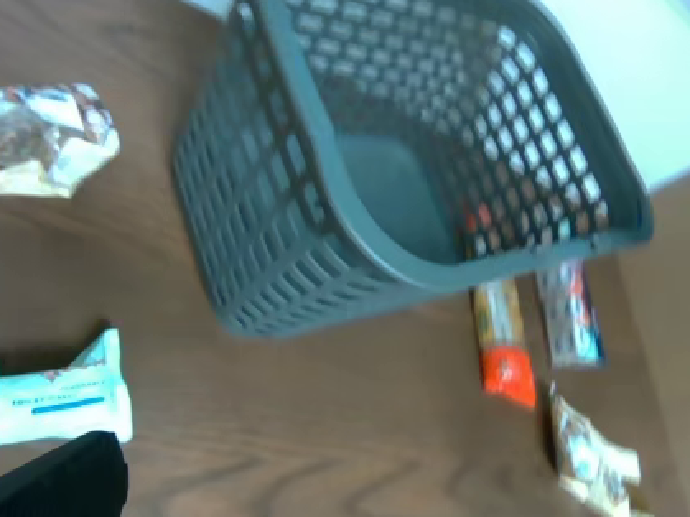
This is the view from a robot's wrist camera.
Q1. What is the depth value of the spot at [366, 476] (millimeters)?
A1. 543

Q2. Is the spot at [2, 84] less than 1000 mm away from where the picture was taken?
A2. Yes

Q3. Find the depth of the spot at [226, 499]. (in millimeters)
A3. 457

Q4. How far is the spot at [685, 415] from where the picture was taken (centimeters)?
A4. 91.0

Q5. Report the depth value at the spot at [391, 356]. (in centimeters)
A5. 62.7

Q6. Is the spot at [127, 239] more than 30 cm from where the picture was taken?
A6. Yes

